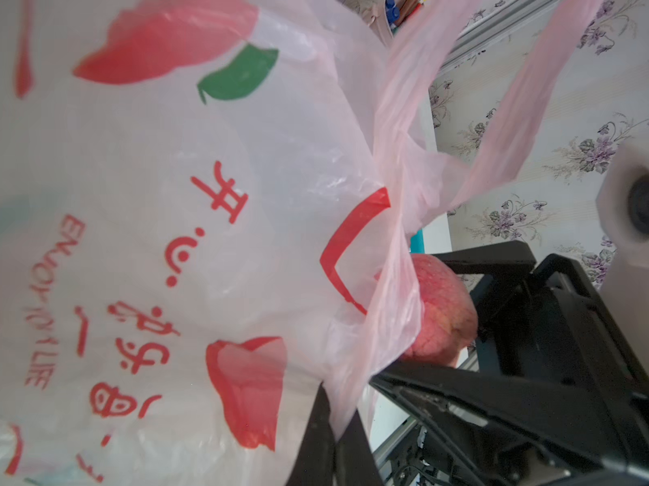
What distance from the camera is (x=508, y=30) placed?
0.591 m

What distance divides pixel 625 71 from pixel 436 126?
36.7 cm

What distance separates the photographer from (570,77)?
53.6cm

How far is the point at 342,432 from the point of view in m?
0.071

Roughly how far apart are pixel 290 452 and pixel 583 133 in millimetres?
744

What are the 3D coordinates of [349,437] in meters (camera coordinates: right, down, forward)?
(0.006, 0.046, 0.069)

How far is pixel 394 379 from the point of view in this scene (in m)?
0.111

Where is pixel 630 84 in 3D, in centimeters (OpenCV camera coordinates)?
(56.4, -27.4, 47.8)

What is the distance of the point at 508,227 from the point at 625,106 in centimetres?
29.0

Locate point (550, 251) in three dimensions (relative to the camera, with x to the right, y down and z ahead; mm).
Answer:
(518, 18, 605)

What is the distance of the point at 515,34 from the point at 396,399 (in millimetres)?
797

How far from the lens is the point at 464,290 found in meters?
0.120

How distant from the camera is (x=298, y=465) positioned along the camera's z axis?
63 millimetres

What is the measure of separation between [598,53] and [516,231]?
0.353 metres

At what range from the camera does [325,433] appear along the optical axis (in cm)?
7.1

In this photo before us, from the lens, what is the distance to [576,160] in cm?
55.0

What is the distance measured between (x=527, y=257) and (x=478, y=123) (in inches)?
26.49

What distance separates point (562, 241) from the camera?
0.587m
